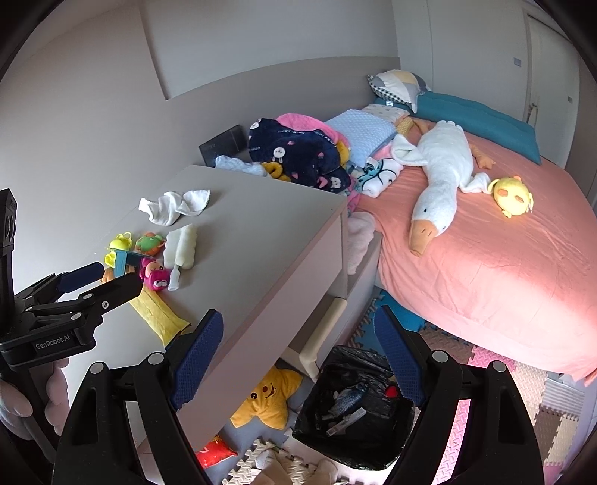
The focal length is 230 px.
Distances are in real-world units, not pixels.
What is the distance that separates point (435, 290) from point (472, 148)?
86.3cm

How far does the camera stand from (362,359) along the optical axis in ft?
2.240

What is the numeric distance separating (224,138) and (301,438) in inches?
37.36

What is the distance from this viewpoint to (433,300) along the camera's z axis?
2.385 ft

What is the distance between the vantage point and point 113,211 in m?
0.436

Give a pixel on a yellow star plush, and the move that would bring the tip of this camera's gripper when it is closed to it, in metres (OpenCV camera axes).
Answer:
(267, 397), offset (-0.117, 0.505, 0.585)

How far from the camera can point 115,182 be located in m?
0.416

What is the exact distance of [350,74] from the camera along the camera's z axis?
1.055 m

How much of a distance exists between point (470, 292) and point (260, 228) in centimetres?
70.3

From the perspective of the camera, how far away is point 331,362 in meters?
0.678

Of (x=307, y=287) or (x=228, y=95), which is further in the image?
(x=228, y=95)

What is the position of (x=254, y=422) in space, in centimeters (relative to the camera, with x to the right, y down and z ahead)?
(-17.7, 68.8, 71.5)

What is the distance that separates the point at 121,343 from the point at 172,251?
0.533 ft

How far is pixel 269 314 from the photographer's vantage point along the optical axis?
10.97 inches

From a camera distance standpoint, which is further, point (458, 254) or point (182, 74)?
point (458, 254)

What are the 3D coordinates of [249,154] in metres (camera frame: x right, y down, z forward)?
(-0.175, -0.339, 0.739)

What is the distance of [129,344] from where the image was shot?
0.232m

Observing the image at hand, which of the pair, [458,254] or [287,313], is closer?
[287,313]

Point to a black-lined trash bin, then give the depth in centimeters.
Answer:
(355, 406), 67.7 centimeters

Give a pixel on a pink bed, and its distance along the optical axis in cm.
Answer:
(485, 261), 53.7 cm

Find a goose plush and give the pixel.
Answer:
(440,175)
